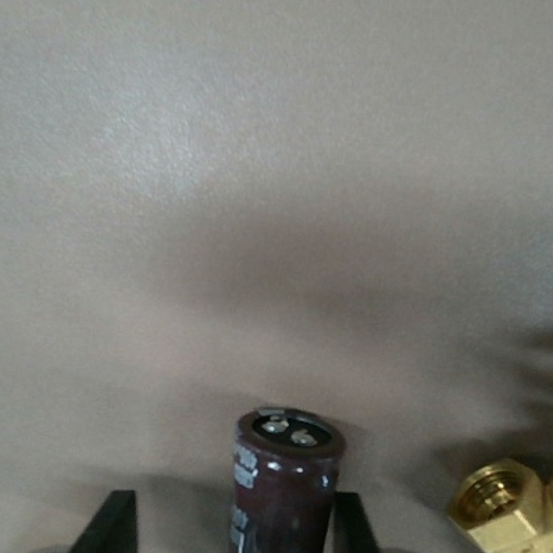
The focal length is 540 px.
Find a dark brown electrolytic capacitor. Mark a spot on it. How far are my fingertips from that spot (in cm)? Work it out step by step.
Where the fingertips would meet: pixel (233, 536), depth ~ 16.4 cm
Dark brown electrolytic capacitor: pixel (277, 534), depth ~ 13.4 cm
Ahead = object depth - fingertip depth = 13.4 - 16.4 = -3.0 cm
Right of the fingertips ~ 1.3 cm
Down from the fingertips ~ -1.2 cm
Total distance = sqrt(ahead**2 + right**2 + down**2) = sqrt((-3.0)**2 + 1.3**2 + (-1.2)**2) = 3.5 cm
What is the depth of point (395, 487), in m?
0.159
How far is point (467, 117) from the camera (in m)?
0.136
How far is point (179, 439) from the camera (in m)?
0.162
